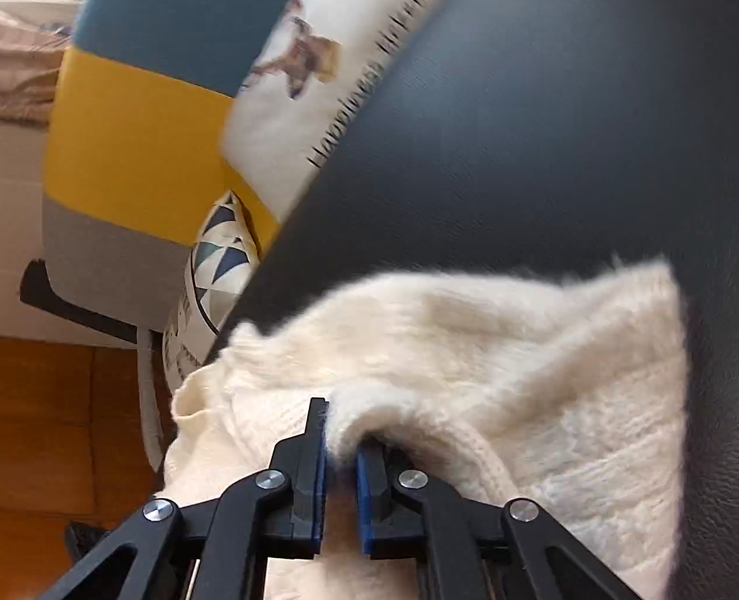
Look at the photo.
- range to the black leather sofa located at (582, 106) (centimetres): 8.3
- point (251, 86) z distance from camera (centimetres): 46.5
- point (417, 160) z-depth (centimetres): 13.4
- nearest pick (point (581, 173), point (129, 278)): point (581, 173)
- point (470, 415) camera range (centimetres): 10.7
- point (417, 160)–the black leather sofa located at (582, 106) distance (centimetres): 6.8
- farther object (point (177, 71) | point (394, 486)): point (177, 71)
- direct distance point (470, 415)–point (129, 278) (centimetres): 97.4
